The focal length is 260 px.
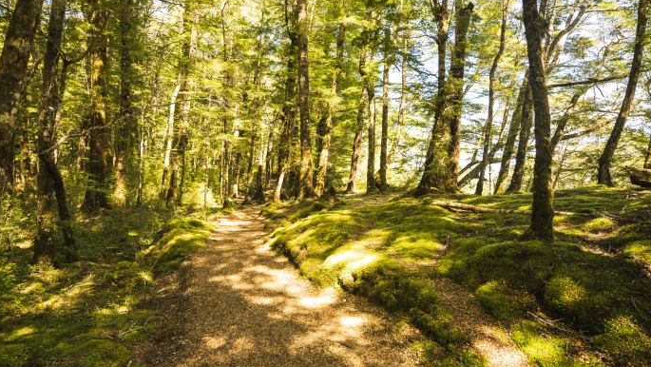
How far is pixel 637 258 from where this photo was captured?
4506 mm

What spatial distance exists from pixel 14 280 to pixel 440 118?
13.3m

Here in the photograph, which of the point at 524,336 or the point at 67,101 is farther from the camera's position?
the point at 67,101

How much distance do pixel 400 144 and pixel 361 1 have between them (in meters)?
11.5

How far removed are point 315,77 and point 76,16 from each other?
11648 millimetres

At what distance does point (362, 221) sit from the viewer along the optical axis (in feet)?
30.5

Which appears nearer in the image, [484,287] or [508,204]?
[484,287]

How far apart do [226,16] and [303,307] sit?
1887 centimetres

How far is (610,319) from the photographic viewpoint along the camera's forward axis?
12.1ft

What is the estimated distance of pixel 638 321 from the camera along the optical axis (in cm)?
354

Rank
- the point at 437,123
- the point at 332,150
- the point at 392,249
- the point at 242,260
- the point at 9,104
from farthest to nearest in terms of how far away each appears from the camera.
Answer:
the point at 332,150
the point at 437,123
the point at 242,260
the point at 392,249
the point at 9,104

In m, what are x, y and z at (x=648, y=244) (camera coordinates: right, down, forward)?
(5.48, 1.02, 4.70)

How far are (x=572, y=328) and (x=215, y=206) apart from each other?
1798cm

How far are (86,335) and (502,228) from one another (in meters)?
8.81

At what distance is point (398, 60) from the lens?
35.0 ft

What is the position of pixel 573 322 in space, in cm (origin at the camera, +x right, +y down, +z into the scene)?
(348, 194, 389)

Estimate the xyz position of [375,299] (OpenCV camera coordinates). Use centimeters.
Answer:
(102, 237, 552)

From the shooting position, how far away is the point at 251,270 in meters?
7.42

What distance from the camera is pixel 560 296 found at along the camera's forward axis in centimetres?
417

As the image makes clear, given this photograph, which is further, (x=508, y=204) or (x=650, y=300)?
(x=508, y=204)

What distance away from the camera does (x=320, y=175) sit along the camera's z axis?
15.4 m

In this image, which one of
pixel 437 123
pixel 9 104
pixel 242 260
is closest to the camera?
pixel 9 104

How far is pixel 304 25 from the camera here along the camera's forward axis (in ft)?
38.6
